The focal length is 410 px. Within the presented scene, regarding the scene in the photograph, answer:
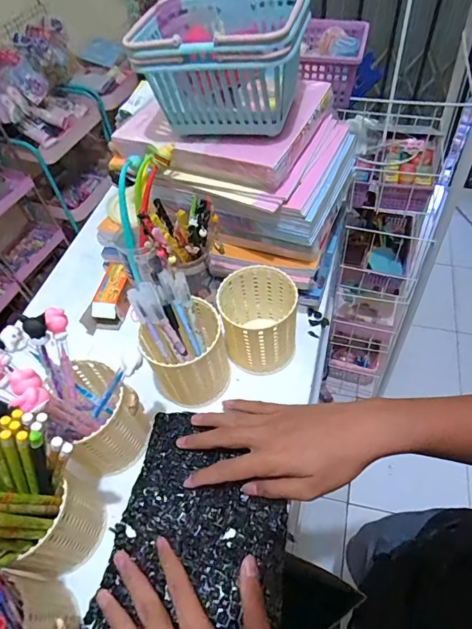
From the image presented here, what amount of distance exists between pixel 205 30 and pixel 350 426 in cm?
43.0

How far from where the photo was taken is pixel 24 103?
1502 mm

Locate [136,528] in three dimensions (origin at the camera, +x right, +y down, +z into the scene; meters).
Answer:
(-0.095, 0.206, 0.399)

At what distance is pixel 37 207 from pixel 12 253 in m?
0.217

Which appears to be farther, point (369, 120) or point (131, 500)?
point (369, 120)

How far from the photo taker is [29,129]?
1.565m

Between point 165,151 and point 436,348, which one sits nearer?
point 165,151

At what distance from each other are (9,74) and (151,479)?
5.159ft

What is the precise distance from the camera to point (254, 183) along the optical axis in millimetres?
440

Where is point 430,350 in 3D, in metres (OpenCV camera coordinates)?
(0.900, 0.168, 1.856)

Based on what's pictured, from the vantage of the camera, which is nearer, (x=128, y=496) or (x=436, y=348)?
(x=128, y=496)

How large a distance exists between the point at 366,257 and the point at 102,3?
58.19 inches

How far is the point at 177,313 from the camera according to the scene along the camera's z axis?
0.437 metres

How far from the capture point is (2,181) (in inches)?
60.86

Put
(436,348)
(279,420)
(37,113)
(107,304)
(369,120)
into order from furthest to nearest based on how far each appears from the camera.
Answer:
(436,348) > (37,113) > (369,120) > (107,304) > (279,420)

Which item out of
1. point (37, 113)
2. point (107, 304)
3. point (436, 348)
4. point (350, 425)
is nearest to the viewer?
point (350, 425)

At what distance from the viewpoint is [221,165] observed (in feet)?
1.450

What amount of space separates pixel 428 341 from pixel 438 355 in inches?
3.89

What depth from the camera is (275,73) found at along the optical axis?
0.368 metres

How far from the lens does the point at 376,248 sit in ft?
3.741

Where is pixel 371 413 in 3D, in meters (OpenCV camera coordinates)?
(0.123, 0.090, 0.366)

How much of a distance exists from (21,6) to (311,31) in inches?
57.92

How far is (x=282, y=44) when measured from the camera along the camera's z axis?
346 mm
